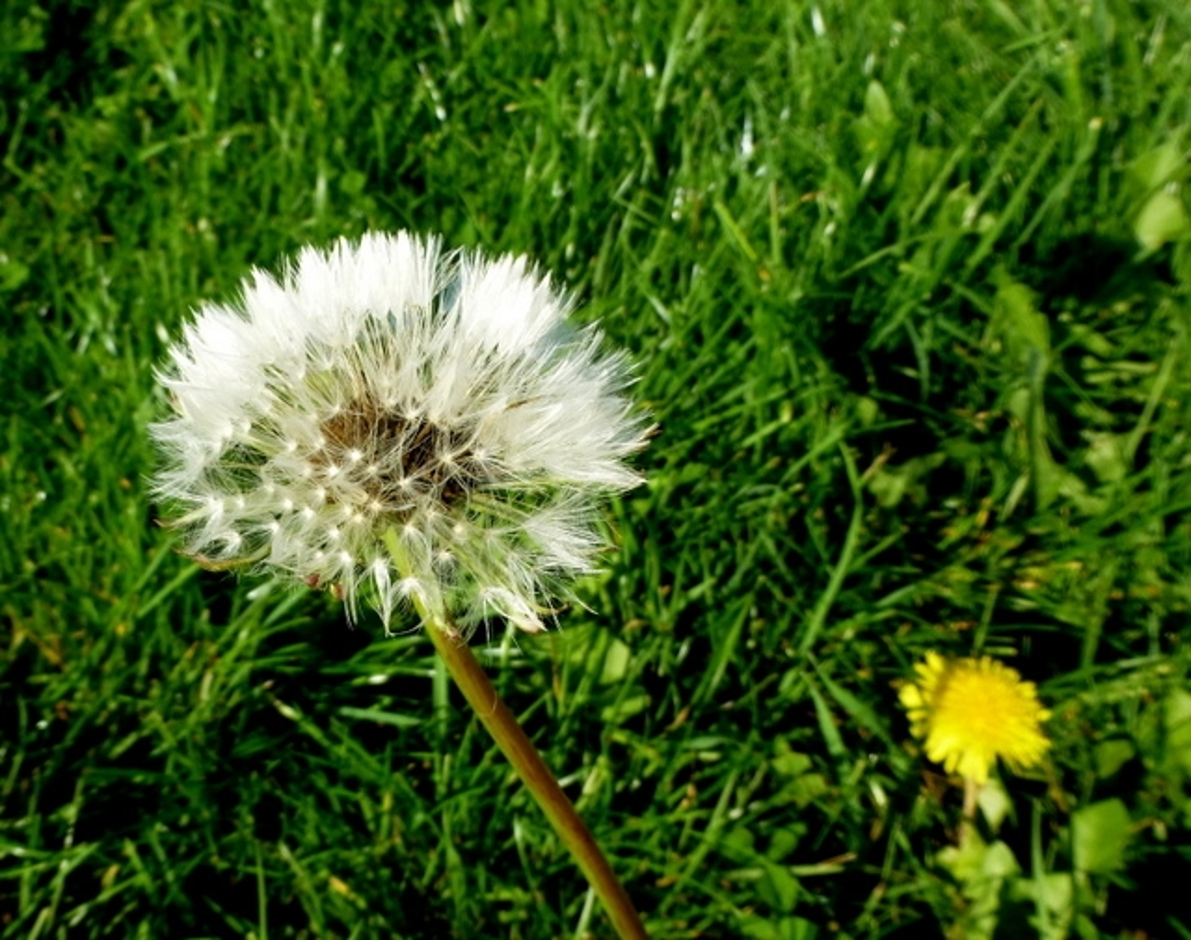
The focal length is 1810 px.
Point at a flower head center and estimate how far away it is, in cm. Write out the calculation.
Position in the image: (399, 456)
Edge pixels: (322, 436), (486, 481)
Span in the image = √((486 - 322)² + (481 - 436)²) = 170 px
Actual span ≈ 1.6 cm
Distance = focal length × actual span / span in the image = 1810 × 1.6 / 170 = 17.0 cm
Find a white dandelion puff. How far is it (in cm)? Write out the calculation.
Position in the image: (399, 430)
Edge pixels: (172, 401), (637, 449)
Span in the image = √((637 - 172)² + (449 - 401)²) = 467 px
Actual span ≈ 4.6 cm
Distance = focal length × actual span / span in the image = 1810 × 4.6 / 467 = 17.8 cm
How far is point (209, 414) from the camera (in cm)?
17.7
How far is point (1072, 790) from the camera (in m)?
0.239
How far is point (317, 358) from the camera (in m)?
0.177
